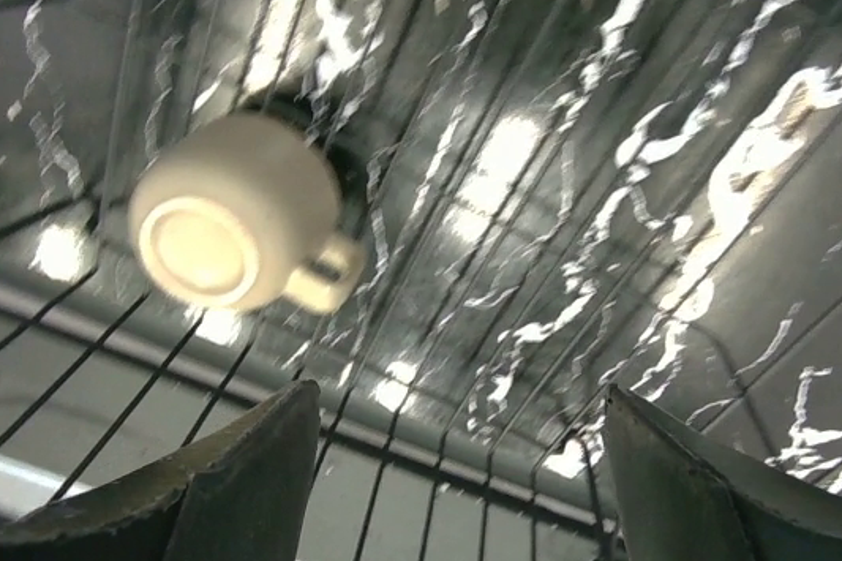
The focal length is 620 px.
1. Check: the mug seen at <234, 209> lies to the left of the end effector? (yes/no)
Yes
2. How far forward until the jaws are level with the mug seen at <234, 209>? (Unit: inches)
Roughly 2.9 in.
